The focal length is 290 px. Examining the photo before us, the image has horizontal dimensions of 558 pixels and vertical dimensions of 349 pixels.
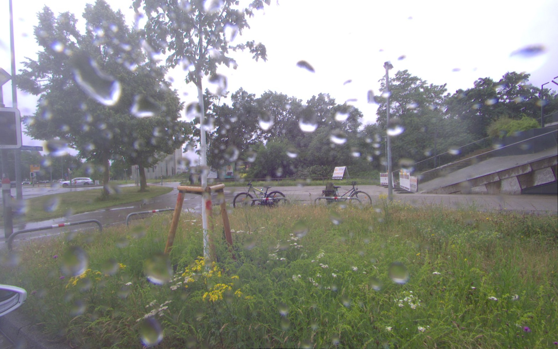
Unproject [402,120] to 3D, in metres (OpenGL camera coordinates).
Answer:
(17.95, 8.29, -41.64)

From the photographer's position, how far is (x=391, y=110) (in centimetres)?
861

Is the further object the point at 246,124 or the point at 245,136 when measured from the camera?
the point at 245,136

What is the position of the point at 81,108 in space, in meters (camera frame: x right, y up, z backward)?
(-11.57, 4.03, -16.69)

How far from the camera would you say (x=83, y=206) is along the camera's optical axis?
46.7 feet

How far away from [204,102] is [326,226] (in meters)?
3.32

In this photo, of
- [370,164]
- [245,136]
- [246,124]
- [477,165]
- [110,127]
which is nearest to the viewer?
[477,165]

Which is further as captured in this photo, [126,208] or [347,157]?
[347,157]

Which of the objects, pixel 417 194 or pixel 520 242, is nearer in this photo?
pixel 520 242

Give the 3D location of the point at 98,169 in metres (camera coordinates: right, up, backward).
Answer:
(-39.52, 2.27, -62.34)

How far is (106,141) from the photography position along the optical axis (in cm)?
1821

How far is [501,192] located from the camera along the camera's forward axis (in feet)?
43.3

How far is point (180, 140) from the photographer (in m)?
28.4

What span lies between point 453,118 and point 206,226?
3892cm

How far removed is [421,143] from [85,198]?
37439 mm

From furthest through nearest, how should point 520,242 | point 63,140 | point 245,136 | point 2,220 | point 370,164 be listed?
point 245,136 → point 370,164 → point 63,140 → point 2,220 → point 520,242

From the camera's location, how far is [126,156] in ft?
95.0

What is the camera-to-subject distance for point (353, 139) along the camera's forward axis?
4197cm

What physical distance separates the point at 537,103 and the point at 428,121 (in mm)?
14504

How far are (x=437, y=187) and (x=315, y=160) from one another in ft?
96.2

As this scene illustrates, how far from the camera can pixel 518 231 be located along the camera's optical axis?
16.0ft

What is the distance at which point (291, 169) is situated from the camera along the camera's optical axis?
144 feet

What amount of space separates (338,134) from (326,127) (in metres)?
10.8
